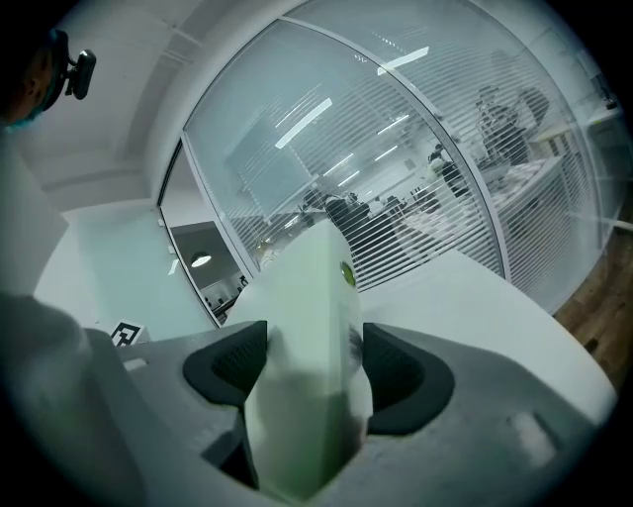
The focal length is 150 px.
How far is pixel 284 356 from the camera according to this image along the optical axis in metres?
0.08

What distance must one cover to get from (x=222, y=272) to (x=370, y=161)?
3.46 meters

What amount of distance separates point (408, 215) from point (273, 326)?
0.55m

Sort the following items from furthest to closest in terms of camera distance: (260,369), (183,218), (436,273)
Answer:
(183,218), (436,273), (260,369)

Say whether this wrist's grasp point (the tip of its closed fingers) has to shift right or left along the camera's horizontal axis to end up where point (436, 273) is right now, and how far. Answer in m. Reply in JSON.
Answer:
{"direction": "right", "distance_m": 0.356}

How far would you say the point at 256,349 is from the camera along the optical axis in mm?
74

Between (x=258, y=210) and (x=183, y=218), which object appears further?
(x=183, y=218)

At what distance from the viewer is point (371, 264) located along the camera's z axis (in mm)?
552

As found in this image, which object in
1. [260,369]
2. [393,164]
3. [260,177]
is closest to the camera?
[260,369]

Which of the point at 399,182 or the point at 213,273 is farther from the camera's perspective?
the point at 213,273

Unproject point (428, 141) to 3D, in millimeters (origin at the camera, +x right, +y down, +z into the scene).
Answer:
(390, -382, 373)

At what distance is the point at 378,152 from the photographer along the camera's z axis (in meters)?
0.45

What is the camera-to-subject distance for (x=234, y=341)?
0.06 meters

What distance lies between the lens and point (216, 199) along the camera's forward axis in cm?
75.1

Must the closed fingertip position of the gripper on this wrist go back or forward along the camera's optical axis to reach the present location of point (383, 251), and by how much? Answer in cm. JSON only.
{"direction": "forward", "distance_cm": 42.0}

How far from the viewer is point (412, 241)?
0.48 metres

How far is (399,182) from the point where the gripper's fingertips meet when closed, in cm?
54.0

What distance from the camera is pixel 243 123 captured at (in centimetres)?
57.1

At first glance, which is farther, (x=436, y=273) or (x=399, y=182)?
(x=399, y=182)

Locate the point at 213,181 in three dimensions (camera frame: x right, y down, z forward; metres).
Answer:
(-0.603, -0.409, 0.729)

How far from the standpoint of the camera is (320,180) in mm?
544

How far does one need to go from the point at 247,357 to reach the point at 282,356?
22mm

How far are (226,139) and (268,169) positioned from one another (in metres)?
0.38

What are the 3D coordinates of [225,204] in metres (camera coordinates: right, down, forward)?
(-0.504, -0.260, 0.734)

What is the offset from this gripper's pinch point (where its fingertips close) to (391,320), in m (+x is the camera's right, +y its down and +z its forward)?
(0.192, 0.117, 0.220)

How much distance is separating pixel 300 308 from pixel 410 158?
1.924 feet

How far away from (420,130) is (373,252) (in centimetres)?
48.1
